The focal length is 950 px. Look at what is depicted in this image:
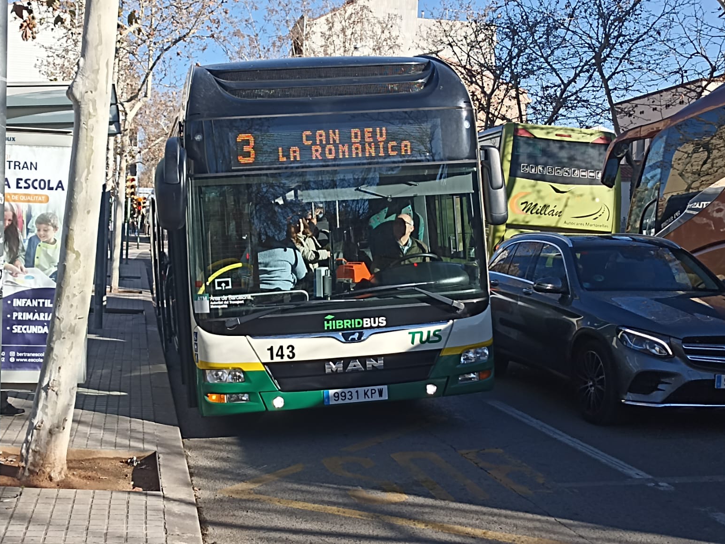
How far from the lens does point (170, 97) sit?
31.2 meters

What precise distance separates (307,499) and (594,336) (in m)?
3.55

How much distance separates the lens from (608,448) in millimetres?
7653

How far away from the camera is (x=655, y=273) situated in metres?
9.42

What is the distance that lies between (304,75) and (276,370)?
2.49m

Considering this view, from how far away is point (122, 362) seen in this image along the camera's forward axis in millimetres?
11909

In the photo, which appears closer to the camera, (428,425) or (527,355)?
(428,425)

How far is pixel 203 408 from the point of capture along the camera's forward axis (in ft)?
25.1

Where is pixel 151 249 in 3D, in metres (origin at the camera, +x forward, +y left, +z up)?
(18.32, 4.09, 0.43)

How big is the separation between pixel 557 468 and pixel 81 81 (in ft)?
14.0

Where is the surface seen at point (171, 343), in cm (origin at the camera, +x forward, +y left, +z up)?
(1210, 244, -92)

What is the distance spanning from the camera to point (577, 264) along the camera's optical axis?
9541 mm

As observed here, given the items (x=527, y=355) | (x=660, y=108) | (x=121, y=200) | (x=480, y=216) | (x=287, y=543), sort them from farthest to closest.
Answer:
(x=660, y=108) > (x=121, y=200) > (x=527, y=355) > (x=480, y=216) > (x=287, y=543)

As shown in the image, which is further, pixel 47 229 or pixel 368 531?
pixel 47 229

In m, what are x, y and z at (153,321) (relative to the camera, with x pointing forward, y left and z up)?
(17.74, 3.93, -0.93)

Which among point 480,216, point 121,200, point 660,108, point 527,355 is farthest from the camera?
point 660,108

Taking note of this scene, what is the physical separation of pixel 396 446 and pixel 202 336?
1.80 meters

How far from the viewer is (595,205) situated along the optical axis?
65.0ft

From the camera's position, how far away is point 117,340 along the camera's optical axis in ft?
46.1

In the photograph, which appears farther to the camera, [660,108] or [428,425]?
[660,108]

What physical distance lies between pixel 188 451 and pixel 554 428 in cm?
317

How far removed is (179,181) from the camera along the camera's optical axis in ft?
24.0

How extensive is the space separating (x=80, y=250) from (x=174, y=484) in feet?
5.48
